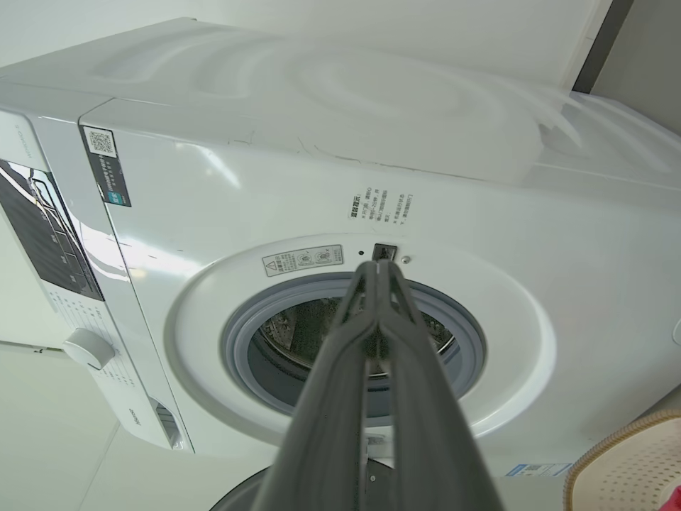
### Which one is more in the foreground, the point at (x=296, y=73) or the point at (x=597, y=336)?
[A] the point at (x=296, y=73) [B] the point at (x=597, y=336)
[B] the point at (x=597, y=336)

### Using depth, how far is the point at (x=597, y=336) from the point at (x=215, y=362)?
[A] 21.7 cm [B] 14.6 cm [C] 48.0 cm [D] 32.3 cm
[C] 48.0 cm

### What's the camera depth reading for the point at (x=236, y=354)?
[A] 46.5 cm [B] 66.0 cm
[A] 46.5 cm

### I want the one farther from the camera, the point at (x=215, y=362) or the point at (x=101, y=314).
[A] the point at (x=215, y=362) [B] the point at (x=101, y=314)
[A] the point at (x=215, y=362)

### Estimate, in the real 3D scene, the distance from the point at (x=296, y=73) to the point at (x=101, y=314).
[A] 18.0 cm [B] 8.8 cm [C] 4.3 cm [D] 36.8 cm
[D] 36.8 cm

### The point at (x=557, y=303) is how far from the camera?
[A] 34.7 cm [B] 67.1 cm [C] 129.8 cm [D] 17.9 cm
[A] 34.7 cm

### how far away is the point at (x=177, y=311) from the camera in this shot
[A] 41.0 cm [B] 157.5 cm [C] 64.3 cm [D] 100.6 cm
[A] 41.0 cm

